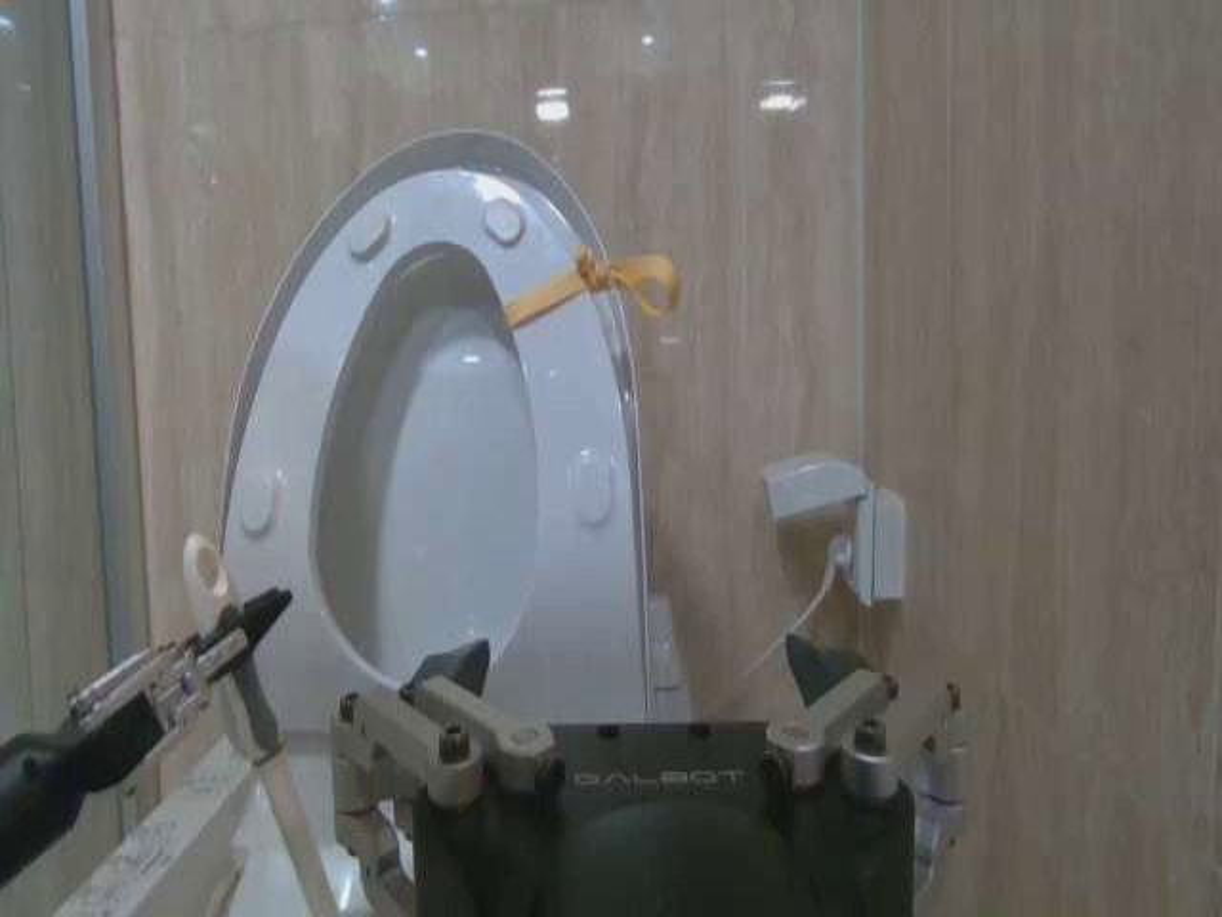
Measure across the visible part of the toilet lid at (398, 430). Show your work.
Real span ≈ 34.0 cm
Edge pixels: (231, 437), (632, 422)
Span in pixels = sqrt((632 - 231)^2 + (437 - 422)^2) = 401 px
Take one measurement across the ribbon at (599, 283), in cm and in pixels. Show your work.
Real span ≈ 11.6 cm
Edge pixels: (535, 288), (678, 277)
Span in pixels = sqrt((678 - 535)^2 + (288 - 277)^2) = 143 px
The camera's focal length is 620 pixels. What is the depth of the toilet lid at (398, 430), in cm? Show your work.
Depth = focal length * real span / span in pixels = 620 * 34.0 / 401 = 52.6 cm
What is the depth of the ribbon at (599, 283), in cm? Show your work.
Depth = focal length * real span / span in pixels = 620 * 11.6 / 143 = 50.3 cm
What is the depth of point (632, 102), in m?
0.809
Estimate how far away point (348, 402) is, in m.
0.518
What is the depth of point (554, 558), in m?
0.462
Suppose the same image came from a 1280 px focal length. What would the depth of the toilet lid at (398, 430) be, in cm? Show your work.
Depth = focal length * real span / span in pixels = 1280 * 34.0 / 401 = 108.5 cm
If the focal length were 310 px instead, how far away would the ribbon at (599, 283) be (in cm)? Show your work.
Depth = focal length * real span / span in pixels = 310 * 11.6 / 143 = 25.1 cm
